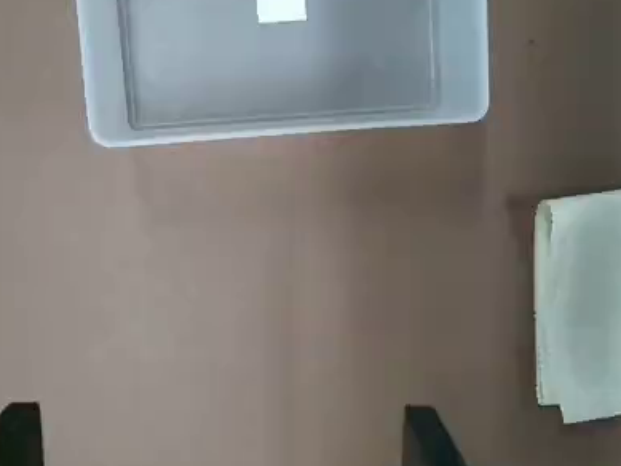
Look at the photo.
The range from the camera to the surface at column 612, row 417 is 0.668m.
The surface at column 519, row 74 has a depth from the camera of 0.604m.
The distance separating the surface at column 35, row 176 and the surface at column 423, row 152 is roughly 0.378m.
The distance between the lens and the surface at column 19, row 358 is 0.610m.
